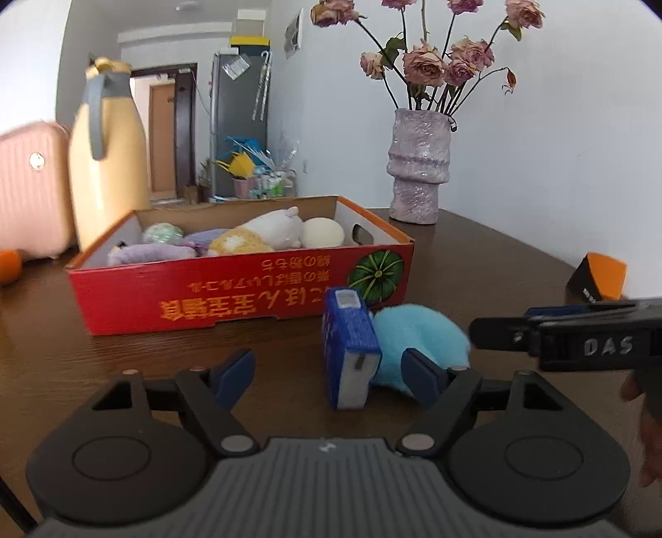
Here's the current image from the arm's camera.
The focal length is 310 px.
(1) what is distance of the spot at pixel 301,318 to the camera
Solution: 29.0 cm
(2) what is distance between the spot at pixel 318,42 and the small blue carton at pixel 350,347
Solution: 193.3 cm
(3) Work out how far the red cardboard box at pixel 232,297 is from the spot at pixel 301,318.
Solution: 6.9 cm
(4) please estimate depth for the small blue carton at pixel 350,347
Solution: 17.3 cm
(5) Need depth of the red cardboard box at pixel 232,297 from the camera.
Solution: 25.7 cm
